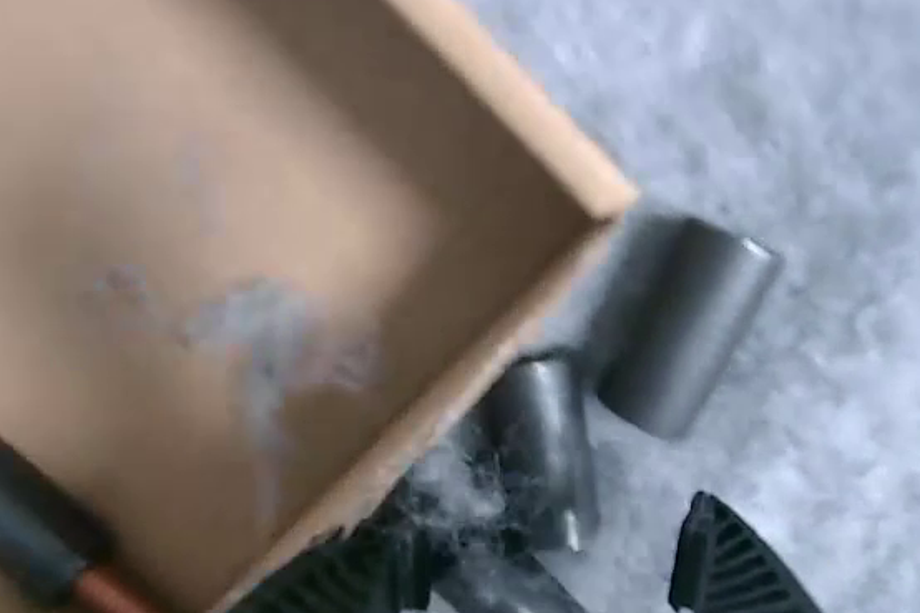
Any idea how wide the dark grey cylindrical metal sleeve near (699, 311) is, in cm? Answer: 1.6 centimeters
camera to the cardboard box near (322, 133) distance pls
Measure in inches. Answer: 5.5 inches
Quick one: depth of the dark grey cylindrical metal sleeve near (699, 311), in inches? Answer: 4.7 inches
